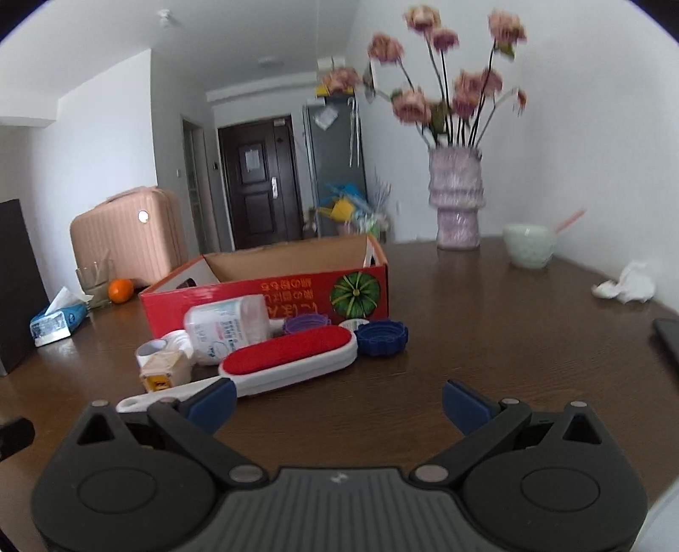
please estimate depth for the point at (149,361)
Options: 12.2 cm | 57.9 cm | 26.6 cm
26.6 cm
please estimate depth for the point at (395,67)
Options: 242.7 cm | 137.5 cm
137.5 cm
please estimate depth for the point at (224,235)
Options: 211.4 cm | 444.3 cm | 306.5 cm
444.3 cm
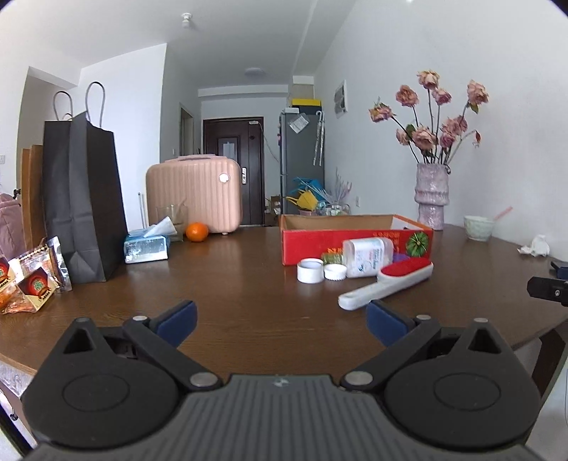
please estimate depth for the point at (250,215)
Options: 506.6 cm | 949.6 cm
506.6 cm
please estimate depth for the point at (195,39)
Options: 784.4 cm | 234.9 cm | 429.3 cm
234.9 cm
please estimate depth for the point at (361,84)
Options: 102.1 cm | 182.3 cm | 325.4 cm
182.3 cm
